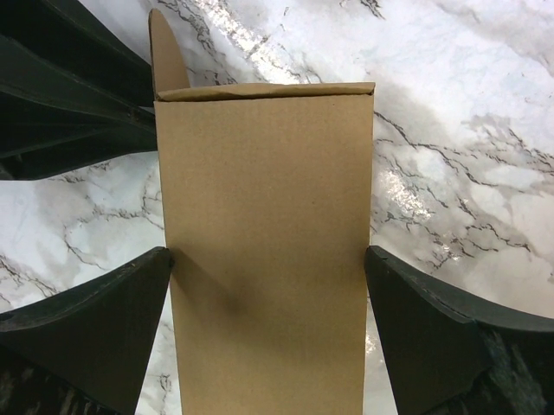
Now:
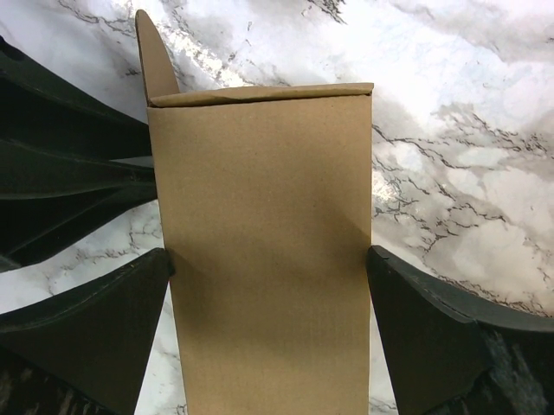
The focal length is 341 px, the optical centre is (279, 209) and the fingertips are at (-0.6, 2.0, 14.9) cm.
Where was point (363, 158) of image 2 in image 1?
[363, 157]
